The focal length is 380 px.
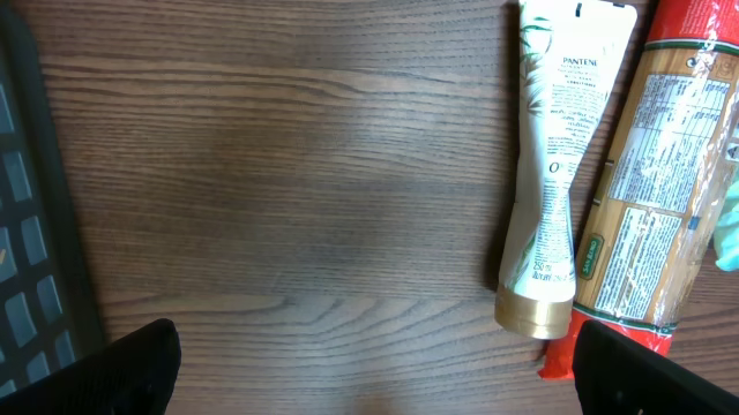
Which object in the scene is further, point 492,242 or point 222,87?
point 492,242

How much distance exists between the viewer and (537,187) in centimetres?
22.5

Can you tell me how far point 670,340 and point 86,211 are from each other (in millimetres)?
422

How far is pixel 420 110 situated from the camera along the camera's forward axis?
25.3 centimetres

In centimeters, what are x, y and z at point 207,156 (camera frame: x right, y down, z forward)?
(-11.1, -3.6, 25.4)

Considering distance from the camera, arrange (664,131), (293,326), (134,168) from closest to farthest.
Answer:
(664,131) < (134,168) < (293,326)

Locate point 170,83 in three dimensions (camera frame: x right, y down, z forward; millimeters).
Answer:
(-131, -81, 242)

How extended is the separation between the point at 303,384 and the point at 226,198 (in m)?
0.160

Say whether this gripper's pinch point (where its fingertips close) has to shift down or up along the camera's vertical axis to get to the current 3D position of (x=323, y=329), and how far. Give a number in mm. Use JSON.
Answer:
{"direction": "down", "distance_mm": 59}

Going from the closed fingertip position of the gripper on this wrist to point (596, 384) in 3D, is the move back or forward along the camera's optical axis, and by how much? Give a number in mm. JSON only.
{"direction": "back", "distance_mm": 18}

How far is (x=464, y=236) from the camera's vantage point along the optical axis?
276 millimetres

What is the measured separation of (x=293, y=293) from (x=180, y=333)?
0.306 feet

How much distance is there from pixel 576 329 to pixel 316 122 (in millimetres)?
237

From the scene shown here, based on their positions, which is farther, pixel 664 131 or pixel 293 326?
pixel 293 326

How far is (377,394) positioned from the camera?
0.999 feet

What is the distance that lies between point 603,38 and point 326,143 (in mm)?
185

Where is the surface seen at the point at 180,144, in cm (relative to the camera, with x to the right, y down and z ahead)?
(-12.8, -4.3, 25.1)

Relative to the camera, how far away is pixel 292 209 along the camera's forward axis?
0.870ft

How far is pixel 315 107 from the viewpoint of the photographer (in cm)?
25.0

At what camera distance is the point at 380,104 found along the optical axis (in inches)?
9.89

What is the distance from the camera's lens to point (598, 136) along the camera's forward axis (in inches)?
10.32

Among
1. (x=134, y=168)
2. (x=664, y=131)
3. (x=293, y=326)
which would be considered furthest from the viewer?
(x=293, y=326)

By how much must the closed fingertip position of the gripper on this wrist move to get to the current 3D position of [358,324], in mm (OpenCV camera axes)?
(-9, 56, 194)

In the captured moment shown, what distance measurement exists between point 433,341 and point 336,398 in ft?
0.302

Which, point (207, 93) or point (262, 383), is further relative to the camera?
point (262, 383)

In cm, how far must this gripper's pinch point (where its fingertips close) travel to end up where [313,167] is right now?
17.9

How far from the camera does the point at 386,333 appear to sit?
0.292 metres
